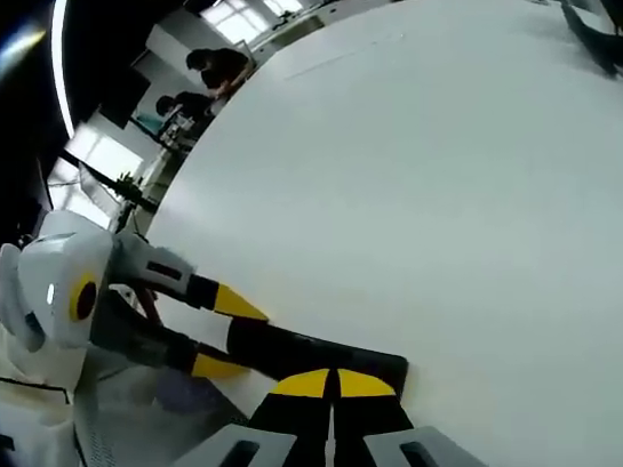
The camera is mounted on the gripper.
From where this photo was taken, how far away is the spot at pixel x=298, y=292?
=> 18.2 centimetres.
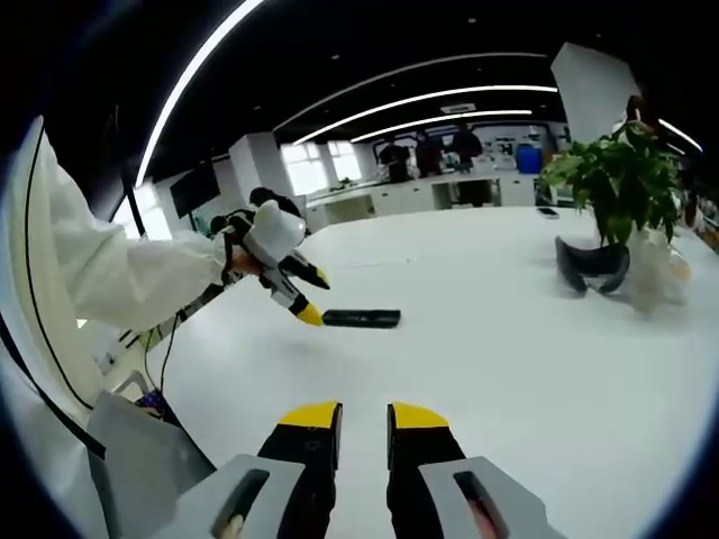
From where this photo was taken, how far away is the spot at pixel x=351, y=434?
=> 22.7 centimetres.
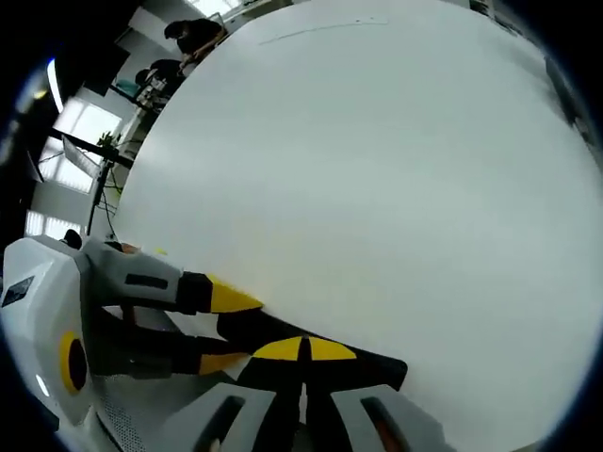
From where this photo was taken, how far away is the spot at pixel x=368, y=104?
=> 15.0 centimetres.
